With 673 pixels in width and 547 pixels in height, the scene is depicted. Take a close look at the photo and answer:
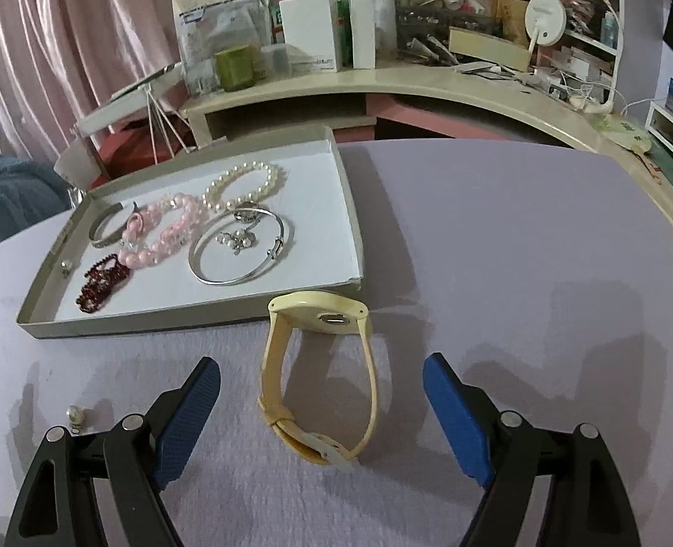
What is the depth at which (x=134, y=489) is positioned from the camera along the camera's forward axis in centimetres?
4.2

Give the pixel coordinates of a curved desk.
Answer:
[421,83]

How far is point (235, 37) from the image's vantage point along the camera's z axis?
1.533 ft

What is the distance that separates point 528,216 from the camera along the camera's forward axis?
208mm

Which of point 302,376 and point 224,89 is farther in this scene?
point 224,89

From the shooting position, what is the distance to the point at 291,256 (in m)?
0.197

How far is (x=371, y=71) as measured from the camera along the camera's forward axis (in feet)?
1.784

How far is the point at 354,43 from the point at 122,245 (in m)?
0.602

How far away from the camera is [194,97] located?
52.4cm

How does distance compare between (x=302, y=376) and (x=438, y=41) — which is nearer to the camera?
(x=302, y=376)

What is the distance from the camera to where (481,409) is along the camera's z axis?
77 millimetres

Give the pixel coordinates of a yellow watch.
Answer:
(318,316)

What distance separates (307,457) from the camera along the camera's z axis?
0.105m

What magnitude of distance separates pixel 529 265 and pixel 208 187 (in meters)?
0.270

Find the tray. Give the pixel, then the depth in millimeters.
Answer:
(151,321), 154 millimeters

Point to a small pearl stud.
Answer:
(76, 415)

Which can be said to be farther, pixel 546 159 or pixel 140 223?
pixel 546 159

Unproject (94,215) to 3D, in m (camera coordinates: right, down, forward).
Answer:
(-0.280, -0.070, 0.264)

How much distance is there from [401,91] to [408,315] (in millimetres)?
481

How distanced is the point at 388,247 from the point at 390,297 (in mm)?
40

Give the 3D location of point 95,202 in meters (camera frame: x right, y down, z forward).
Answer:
(-0.286, -0.087, 0.271)
